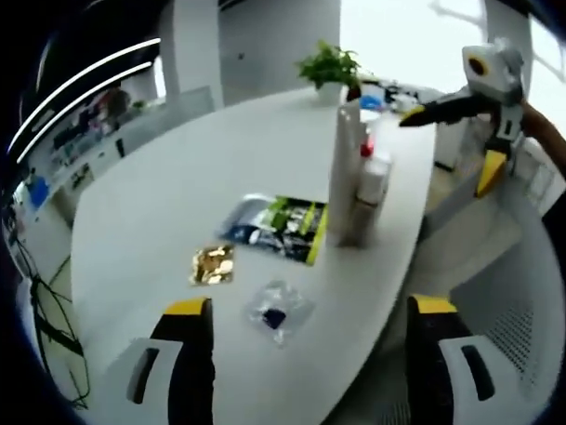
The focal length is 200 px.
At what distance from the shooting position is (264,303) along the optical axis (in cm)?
21.4

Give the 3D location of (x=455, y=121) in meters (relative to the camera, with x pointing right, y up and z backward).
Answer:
(0.224, 0.124, -0.164)

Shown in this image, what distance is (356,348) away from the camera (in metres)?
0.161

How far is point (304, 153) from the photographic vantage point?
1.560 feet

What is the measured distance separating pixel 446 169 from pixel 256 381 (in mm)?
2331

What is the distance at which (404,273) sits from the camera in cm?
21.5

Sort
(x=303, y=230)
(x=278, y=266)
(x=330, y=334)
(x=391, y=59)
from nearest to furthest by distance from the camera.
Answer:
(x=330, y=334) < (x=278, y=266) < (x=303, y=230) < (x=391, y=59)

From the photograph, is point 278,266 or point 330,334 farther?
point 278,266

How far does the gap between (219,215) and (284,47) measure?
2.775 m

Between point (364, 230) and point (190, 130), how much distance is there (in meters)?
0.878

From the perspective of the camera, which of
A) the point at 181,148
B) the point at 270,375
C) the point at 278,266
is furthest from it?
the point at 181,148

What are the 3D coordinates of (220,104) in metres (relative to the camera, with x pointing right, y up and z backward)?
(-0.984, 1.628, -2.587)

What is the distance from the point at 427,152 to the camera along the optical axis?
476 millimetres

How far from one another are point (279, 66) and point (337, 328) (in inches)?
117.34

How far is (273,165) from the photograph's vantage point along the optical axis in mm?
447

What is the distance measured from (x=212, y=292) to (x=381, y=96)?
1058mm

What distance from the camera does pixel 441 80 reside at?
1225 millimetres

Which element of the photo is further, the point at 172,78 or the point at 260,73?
the point at 260,73

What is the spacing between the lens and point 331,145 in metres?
0.506

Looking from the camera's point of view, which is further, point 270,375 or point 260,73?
point 260,73

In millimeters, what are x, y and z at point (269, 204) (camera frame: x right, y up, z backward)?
(-24, 14, -339)

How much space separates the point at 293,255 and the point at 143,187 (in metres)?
0.475

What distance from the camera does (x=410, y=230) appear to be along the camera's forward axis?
266mm
